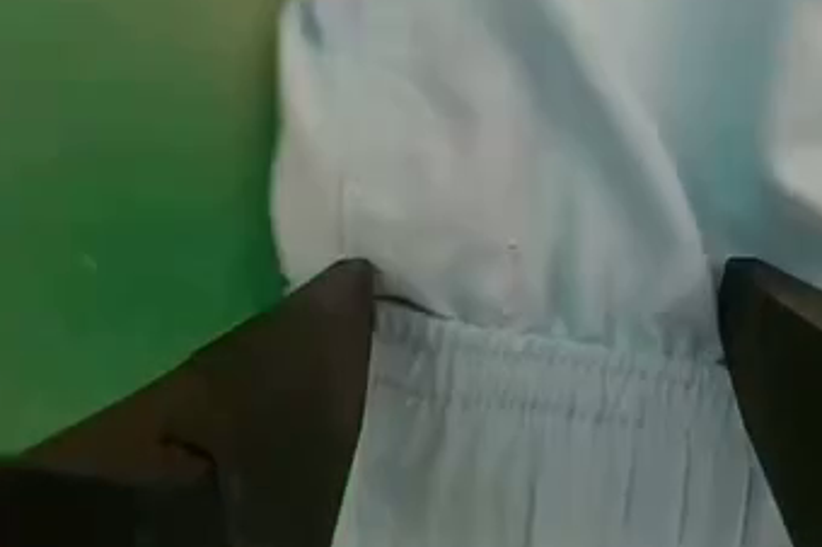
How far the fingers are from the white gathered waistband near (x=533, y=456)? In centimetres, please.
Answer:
2.2 centimetres.
